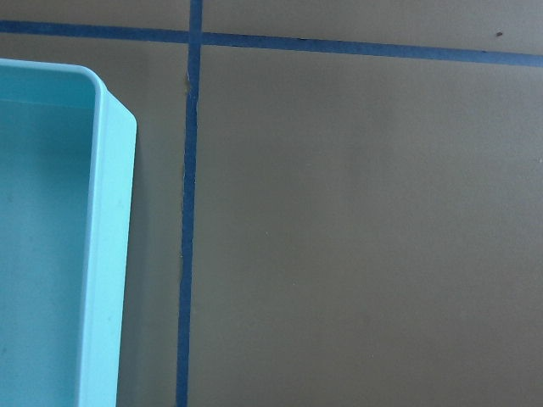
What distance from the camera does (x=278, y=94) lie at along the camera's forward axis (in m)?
0.339

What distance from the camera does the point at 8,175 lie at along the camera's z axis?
32.7 centimetres

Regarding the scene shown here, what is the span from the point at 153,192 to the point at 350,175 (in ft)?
0.566

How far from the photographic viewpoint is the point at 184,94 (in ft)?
1.099

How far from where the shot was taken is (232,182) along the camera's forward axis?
341mm

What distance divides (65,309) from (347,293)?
244mm

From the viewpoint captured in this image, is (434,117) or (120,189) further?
(434,117)

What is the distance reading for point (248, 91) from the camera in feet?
1.108

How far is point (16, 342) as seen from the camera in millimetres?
333

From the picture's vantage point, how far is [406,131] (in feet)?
1.137

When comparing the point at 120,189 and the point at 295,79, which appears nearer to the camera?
the point at 120,189

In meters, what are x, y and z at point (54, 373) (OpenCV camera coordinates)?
(-0.188, 0.148, 0.336)

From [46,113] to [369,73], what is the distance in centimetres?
27.6

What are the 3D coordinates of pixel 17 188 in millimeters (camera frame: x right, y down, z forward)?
(-214, -11, 328)

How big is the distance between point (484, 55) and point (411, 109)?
81 millimetres

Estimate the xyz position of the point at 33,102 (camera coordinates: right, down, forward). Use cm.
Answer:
(-19.7, -8.3, 32.2)

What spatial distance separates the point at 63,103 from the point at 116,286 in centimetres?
15.3

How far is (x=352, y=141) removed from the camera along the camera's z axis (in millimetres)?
344

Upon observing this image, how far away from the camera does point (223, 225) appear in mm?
342

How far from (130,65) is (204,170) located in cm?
10.7

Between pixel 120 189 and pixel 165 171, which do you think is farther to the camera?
pixel 165 171
